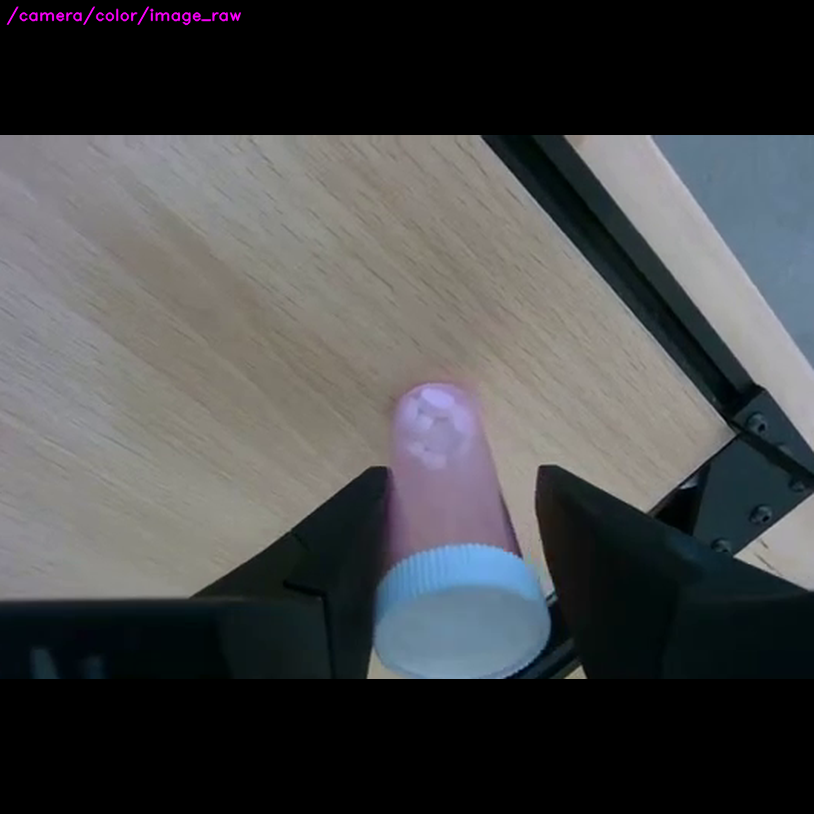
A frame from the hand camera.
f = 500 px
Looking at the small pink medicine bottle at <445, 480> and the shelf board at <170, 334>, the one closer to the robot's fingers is the small pink medicine bottle.
